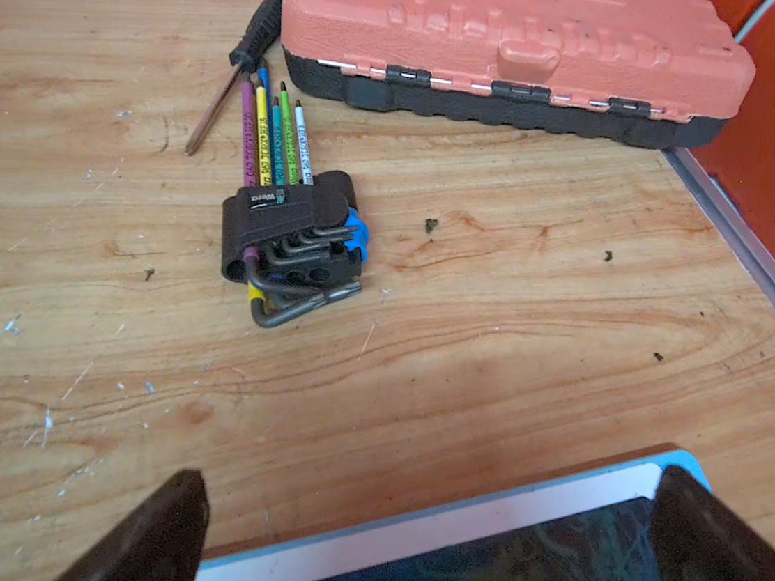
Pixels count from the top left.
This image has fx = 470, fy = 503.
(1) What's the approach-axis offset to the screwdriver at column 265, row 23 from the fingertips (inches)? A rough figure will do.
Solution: 10
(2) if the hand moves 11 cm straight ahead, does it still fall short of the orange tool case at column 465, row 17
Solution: yes
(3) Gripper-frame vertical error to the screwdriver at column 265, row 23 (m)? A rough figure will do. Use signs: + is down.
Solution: -0.06
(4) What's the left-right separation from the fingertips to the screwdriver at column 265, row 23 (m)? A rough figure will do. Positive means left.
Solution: 0.11
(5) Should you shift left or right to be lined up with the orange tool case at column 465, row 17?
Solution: right
